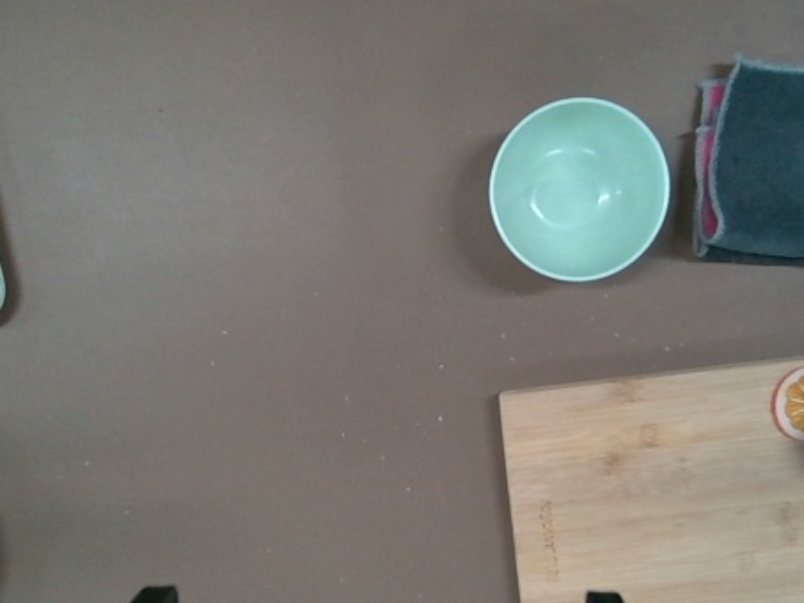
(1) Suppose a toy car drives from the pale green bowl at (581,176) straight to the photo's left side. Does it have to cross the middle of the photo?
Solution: yes
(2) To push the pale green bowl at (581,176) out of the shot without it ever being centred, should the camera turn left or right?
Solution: left
